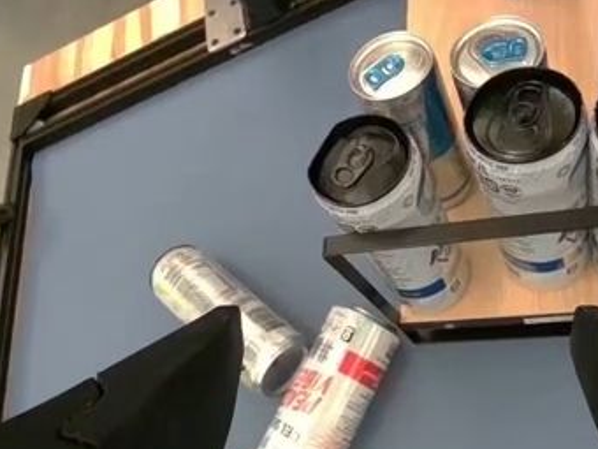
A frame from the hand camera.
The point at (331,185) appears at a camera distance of 11.1 inches.
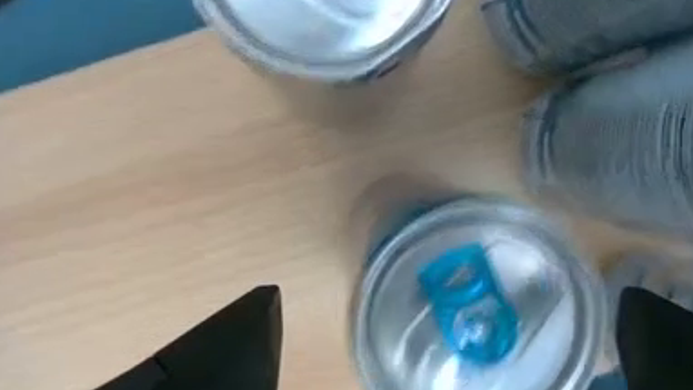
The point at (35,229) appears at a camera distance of 9.6 inches.
